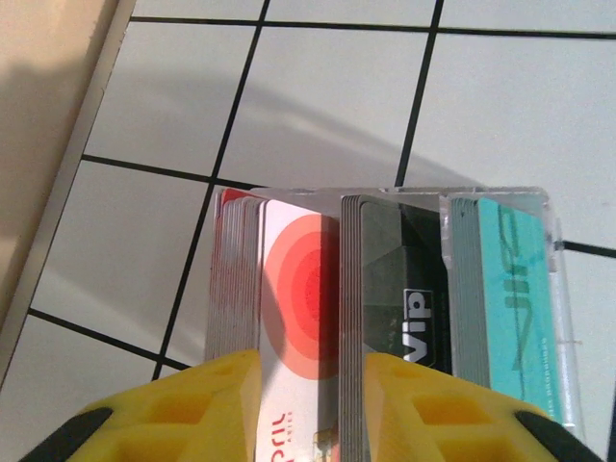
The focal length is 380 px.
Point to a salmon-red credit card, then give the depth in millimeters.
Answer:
(302, 290), 117 millimeters

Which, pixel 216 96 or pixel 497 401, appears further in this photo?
pixel 216 96

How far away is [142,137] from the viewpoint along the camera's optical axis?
0.232 meters

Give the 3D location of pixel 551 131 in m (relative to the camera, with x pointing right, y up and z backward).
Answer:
(0.112, 0.046, -0.171)

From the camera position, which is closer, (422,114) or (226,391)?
(226,391)

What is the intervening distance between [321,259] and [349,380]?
0.125 feet

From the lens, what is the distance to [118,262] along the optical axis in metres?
0.218

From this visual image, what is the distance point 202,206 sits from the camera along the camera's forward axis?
211 millimetres

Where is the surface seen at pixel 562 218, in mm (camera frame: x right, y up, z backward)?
(111, 7, -163)

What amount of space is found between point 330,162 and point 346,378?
4.51 inches

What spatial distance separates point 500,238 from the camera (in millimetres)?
125

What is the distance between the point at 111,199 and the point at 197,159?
6.1 centimetres

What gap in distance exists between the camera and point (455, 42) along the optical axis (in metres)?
0.191

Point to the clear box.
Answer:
(562, 291)

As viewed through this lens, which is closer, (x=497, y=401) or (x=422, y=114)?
(x=497, y=401)

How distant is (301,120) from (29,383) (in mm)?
217

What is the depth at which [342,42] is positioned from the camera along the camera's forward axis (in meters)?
0.209

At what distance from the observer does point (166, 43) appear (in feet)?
0.794

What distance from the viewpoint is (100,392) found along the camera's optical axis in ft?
0.673
